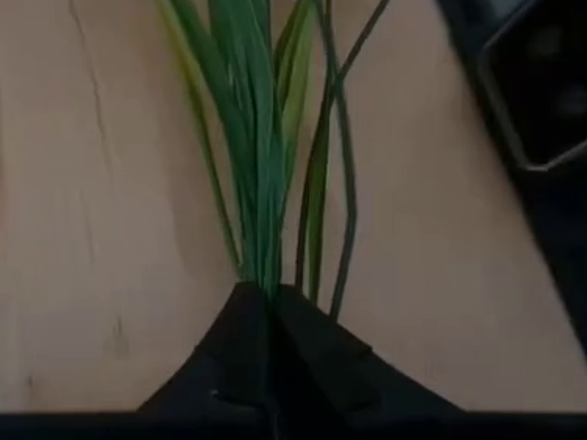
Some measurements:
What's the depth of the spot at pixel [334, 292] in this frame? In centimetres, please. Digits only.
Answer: 14.3
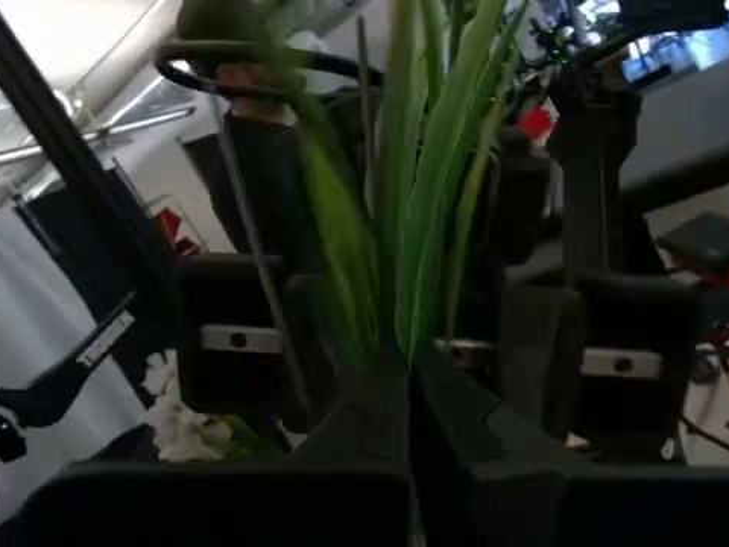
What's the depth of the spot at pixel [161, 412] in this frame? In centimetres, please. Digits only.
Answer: 37.9
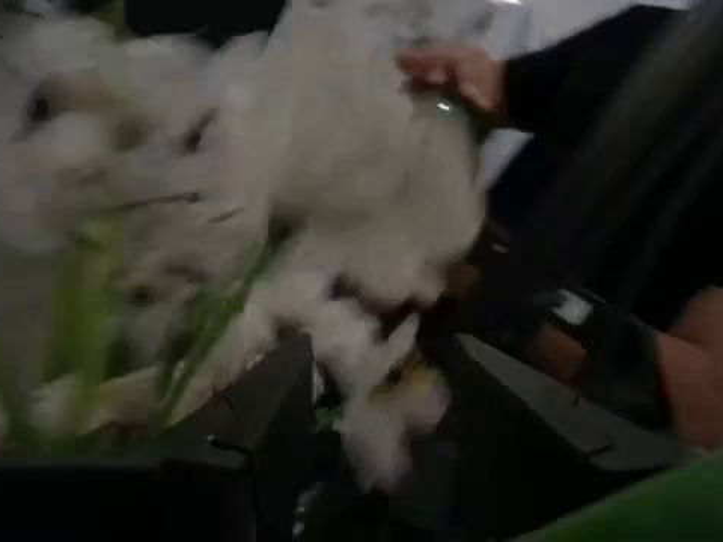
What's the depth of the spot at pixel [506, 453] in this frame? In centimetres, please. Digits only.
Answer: 8.0
